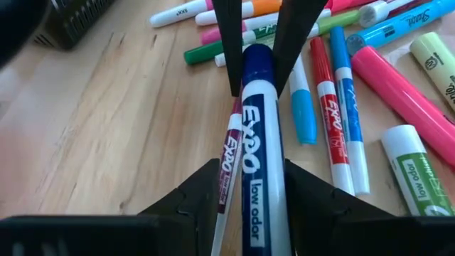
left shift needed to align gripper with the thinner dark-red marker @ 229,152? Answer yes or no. Yes.
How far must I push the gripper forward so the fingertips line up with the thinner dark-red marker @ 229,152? 2.3 cm in the pointing direction.
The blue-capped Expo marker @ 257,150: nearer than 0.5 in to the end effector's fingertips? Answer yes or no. No.
